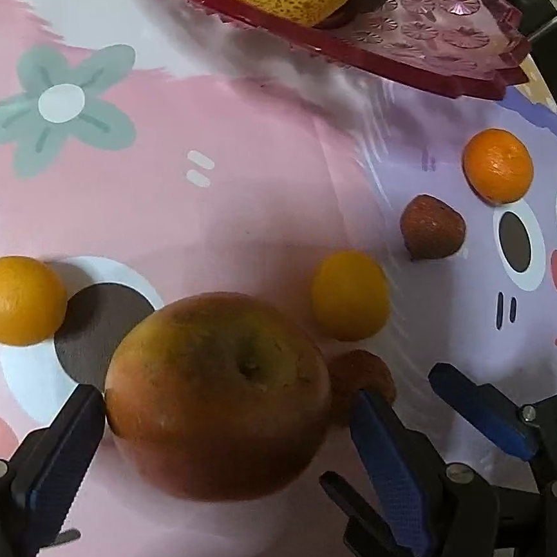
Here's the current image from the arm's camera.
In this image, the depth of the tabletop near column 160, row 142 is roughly 156mm.
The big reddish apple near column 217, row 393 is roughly 61mm across.
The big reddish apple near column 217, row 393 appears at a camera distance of 93mm.
